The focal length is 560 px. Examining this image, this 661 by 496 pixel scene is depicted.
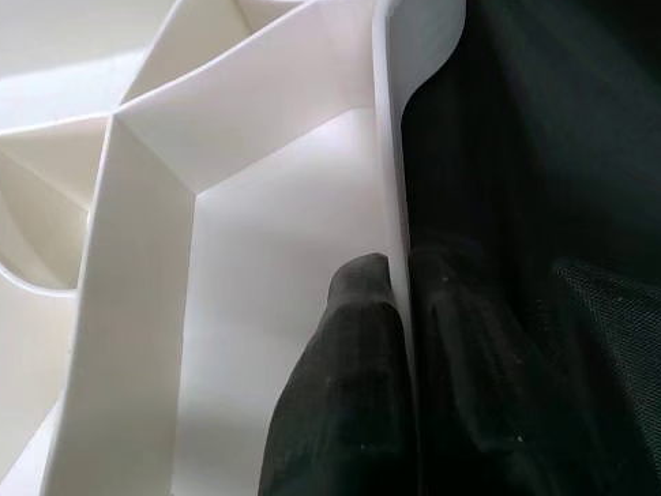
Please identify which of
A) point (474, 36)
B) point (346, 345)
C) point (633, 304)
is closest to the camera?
point (346, 345)

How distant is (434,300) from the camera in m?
0.07

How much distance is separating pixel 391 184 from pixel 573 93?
58 mm

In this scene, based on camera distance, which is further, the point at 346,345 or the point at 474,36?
the point at 474,36

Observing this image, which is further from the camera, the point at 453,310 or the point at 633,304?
the point at 633,304

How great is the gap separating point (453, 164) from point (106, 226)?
0.250ft

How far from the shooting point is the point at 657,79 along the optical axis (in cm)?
11.4

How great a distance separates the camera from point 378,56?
0.10 metres

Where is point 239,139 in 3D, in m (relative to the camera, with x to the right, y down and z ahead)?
(-0.023, -0.028, 0.142)

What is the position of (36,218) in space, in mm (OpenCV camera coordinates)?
(-76, -8, 146)

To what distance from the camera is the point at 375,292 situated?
76mm

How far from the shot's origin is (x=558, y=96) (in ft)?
0.39

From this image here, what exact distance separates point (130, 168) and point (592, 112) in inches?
4.12

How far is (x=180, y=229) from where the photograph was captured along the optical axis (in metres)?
0.14

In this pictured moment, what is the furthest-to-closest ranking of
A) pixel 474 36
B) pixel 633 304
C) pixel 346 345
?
pixel 474 36, pixel 633 304, pixel 346 345

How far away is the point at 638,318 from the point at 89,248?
105 mm

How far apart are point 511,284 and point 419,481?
0.174ft

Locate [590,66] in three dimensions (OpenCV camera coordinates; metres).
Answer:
(0.058, -0.041, 0.120)

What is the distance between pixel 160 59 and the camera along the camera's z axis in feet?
0.48

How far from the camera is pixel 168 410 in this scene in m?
0.12

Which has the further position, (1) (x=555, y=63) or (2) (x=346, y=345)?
(1) (x=555, y=63)

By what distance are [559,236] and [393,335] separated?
0.05 m

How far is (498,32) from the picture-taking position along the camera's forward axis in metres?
0.13
